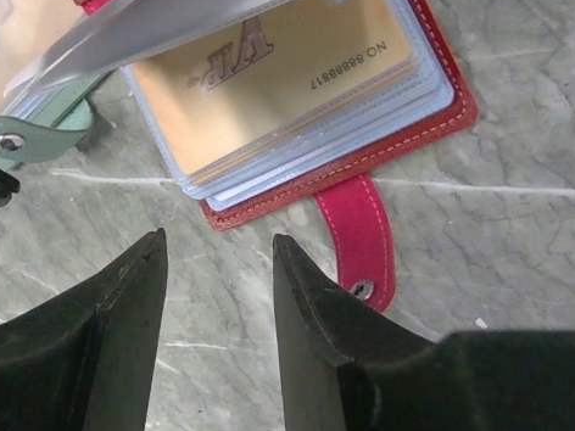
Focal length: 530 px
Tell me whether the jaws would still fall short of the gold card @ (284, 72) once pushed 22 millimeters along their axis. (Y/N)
Y.
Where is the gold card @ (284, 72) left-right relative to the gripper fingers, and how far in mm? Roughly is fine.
Close to 20 millimeters to the right.
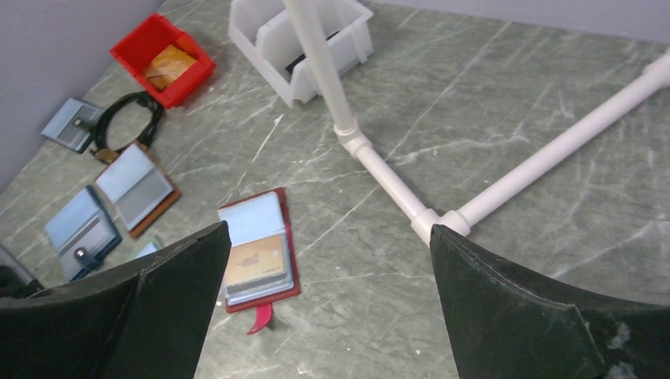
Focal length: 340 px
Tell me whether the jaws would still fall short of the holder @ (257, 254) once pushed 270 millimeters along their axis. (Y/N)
N.
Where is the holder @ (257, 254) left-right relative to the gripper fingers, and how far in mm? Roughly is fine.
Close to 107 millimeters to the left.
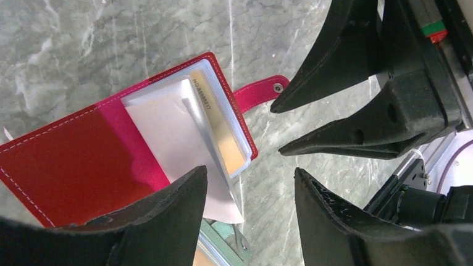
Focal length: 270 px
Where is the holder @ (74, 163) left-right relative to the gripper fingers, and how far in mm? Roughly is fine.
Close to 102 millimeters to the left.
